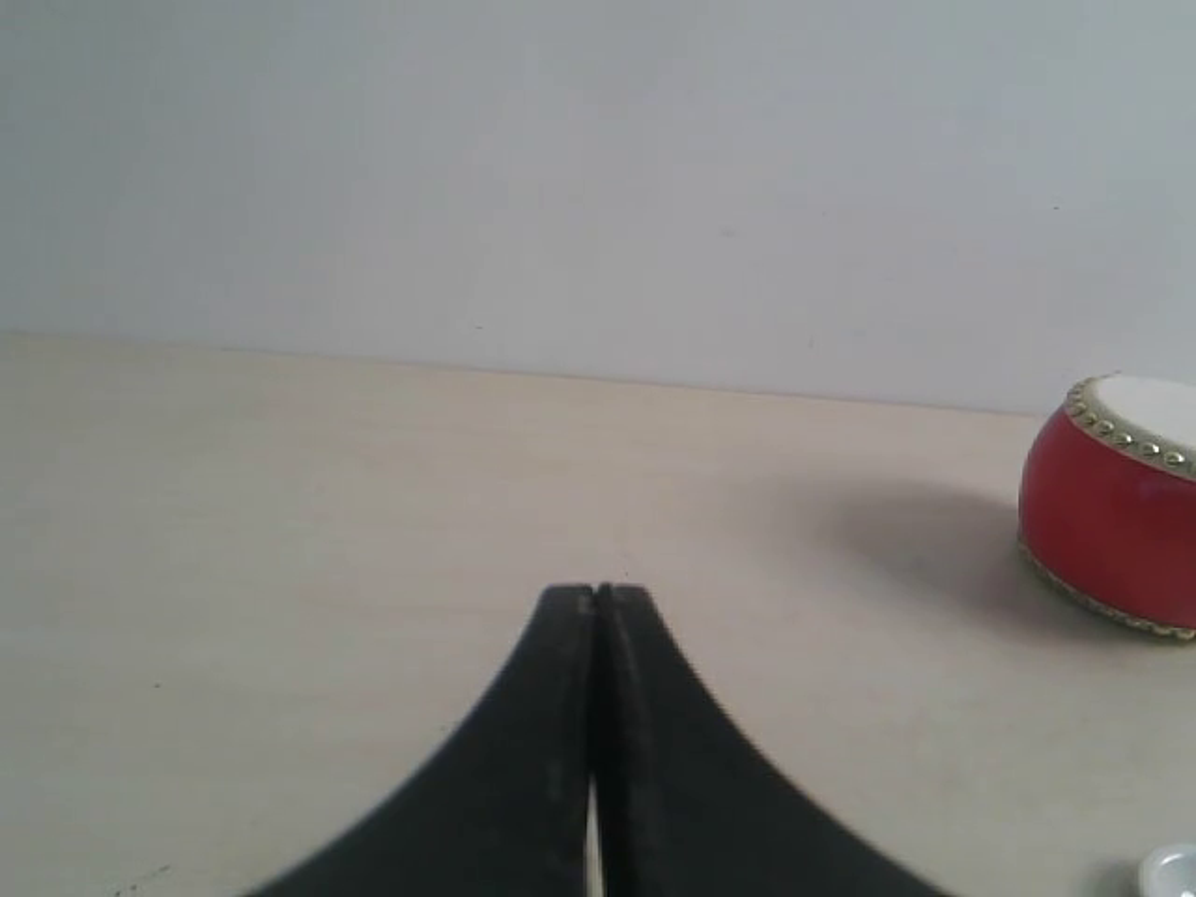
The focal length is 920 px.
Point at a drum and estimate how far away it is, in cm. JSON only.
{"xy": [1120, 503], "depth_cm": 46.7}
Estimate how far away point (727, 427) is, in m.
0.660
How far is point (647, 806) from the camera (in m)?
0.070
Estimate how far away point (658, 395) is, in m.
0.698
